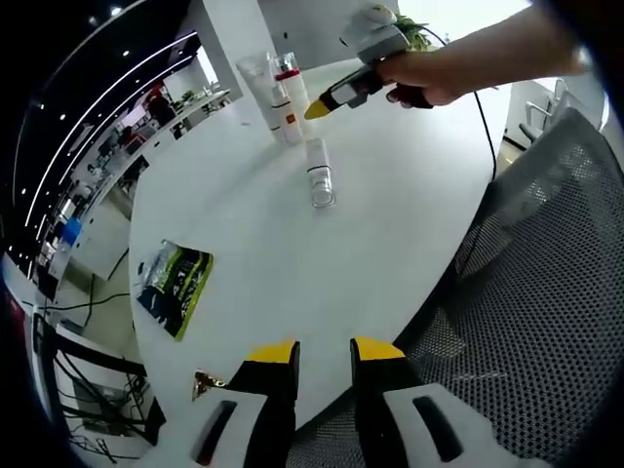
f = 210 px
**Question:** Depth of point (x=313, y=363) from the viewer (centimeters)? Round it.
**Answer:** 15 cm

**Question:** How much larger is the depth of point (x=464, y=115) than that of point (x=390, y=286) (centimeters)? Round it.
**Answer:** 14 cm

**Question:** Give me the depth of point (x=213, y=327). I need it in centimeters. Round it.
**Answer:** 18 cm

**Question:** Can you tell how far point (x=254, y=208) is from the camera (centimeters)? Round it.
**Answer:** 26 cm

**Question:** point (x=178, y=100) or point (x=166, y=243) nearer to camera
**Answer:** point (x=166, y=243)

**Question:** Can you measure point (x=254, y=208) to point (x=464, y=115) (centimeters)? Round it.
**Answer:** 48 cm

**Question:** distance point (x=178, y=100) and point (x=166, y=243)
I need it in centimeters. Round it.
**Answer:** 571 cm

